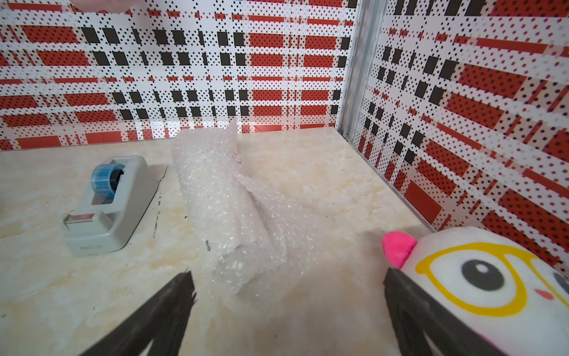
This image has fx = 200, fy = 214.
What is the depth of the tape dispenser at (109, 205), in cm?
23.2
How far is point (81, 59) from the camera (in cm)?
36.6
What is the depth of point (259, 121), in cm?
49.8
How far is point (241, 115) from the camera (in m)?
0.486
